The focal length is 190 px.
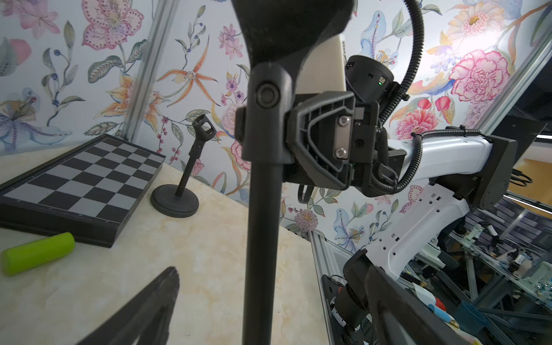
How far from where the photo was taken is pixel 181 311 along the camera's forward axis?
0.294m

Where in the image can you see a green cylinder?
(36, 254)

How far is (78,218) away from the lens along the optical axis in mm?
295

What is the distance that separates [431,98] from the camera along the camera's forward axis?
62.1cm

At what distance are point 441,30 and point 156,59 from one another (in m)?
0.892

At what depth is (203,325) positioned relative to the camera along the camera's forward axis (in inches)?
11.51

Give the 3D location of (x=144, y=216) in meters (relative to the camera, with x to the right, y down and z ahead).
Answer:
(-0.274, 0.097, 0.411)

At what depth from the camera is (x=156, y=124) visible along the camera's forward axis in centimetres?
69.8

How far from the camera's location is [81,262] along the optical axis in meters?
0.284

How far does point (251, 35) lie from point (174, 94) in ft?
2.335

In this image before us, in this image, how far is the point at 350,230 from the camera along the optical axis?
0.745m

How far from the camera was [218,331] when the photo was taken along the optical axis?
0.971ft

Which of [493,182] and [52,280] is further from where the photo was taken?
[493,182]

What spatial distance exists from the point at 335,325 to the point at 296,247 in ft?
0.709

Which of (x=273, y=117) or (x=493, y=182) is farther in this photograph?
(x=493, y=182)

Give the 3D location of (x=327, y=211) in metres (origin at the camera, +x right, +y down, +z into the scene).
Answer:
(0.201, 0.151, 0.726)

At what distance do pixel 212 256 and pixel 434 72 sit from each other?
80.4cm

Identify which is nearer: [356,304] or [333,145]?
[333,145]
